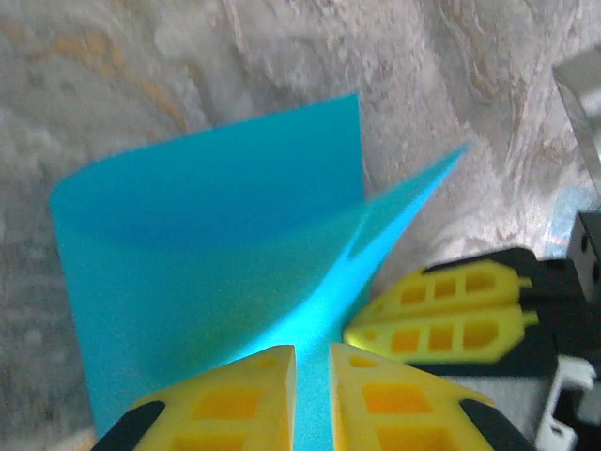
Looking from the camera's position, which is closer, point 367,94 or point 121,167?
point 121,167

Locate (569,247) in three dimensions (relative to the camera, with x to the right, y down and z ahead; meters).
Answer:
(0.099, 0.008, 0.136)

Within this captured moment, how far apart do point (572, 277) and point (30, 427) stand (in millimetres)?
145

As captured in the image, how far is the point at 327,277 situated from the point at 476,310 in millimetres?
48

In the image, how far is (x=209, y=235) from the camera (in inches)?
3.37

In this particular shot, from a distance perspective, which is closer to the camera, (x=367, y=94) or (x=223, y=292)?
(x=223, y=292)

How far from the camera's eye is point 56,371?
2.96 inches

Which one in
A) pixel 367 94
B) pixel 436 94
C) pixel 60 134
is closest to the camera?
pixel 60 134

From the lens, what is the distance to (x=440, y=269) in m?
0.14

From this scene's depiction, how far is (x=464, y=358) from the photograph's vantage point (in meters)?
0.10

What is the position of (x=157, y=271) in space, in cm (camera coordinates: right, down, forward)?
(-3.2, 1.0, 7.9)

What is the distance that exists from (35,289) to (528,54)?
0.757 ft

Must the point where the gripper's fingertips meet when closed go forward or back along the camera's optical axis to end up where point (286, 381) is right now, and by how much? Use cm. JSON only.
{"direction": "back", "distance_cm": 2.3}

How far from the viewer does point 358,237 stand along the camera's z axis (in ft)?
0.39

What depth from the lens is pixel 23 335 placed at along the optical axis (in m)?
0.07

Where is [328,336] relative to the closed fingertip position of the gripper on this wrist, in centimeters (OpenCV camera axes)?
(0.7, 0.4, 3.6)

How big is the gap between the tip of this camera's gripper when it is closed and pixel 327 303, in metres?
0.03

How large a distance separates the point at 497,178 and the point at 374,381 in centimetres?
17.4

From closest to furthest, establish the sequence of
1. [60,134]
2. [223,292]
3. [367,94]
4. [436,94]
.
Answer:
[60,134], [223,292], [367,94], [436,94]

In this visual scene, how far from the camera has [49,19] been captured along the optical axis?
0.06m

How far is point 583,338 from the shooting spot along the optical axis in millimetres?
90

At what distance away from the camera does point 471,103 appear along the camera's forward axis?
0.537 feet

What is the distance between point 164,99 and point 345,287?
8.1 cm

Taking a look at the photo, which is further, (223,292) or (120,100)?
(223,292)

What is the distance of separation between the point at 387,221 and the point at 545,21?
0.533 feet

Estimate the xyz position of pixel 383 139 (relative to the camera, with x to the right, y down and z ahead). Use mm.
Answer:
(27, -30, 128)

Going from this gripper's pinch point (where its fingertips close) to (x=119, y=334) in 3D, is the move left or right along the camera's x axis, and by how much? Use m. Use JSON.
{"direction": "left", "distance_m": 0.040}
